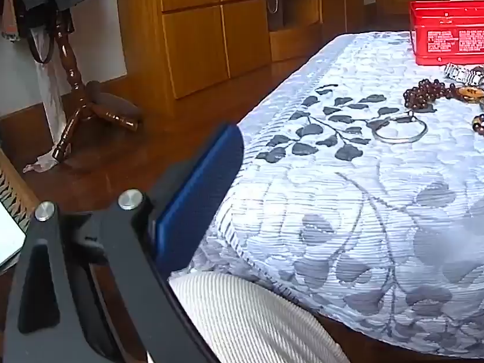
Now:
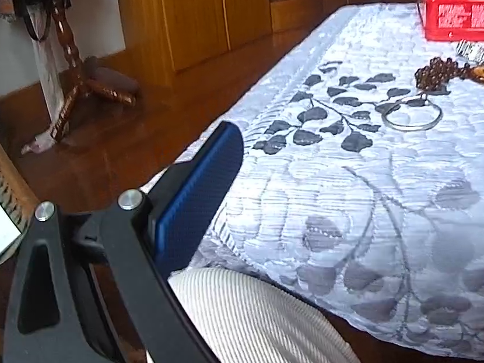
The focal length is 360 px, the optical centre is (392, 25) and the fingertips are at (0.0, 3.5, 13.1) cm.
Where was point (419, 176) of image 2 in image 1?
[403, 180]
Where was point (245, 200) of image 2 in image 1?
[249, 201]
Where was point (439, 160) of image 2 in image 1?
[422, 167]
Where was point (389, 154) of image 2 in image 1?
[377, 162]
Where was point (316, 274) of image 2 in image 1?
[312, 267]
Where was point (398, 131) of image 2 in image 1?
[386, 144]
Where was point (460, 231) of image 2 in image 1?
[439, 226]
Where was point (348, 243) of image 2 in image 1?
[339, 238]
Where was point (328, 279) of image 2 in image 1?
[322, 271]
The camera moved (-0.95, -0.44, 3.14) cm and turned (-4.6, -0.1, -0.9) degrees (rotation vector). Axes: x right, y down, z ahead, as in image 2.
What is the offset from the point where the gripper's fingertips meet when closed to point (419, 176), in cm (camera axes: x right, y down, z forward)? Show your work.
In image 1: (403, 180)
Lens distortion: significant, but it mostly cancels in the depth
Without the rotation = (403, 180) rotated by (4.6, 0.1, 0.9) degrees = (401, 147)
Shift in y = 147 − 176 = -29 px
Pixels from centre = 147 − 25 = 122 px
Depth = (focal length × move down − pixels from centre × move ahead) / shift = (360 × (-0.44) − 122 × 3.14) / (-29) = (-158.4 − 383.08) / (-29) = -541.48 / (-29) = 18.7 cm
Right of the camera ≈ 1.5 cm
Down from the camera ≈ 8.4 cm
From the fingertips = (right, down, depth) − fingertips = (1.5, 8.4, 18.7) − (0.0, 3.5, 13.1) = (1.5, 4.9, 5.6) cm
Between the fingers? no
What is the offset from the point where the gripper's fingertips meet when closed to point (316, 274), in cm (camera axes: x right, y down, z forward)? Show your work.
In image 1: (312, 267)
Lens distortion: significant, but it mostly cancels in the depth
Without the rotation = (312, 267) rotated by (4.6, 0.1, 0.9) degrees = (313, 226)
Shift in y = 226 − 274 = -48 px
Pixels from centre = 226 − 25 = 201 px
Depth = (focal length × move down − pixels from centre × move ahead) / shift = (360 × (-0.44) − 201 × 3.14) / (-48) = (-158.4 − 631.14) / (-48) = -789.54 / (-48) = 16.4 cm
Right of the camera ≈ -4.3 cm
Down from the camera ≈ 14.1 cm
From the fingertips = (right, down, depth) − fingertips = (-4.3, 14.1, 16.4) − (0.0, 3.5, 13.1) = (-4.3, 10.6, 3.3) cm
Between the fingers? no
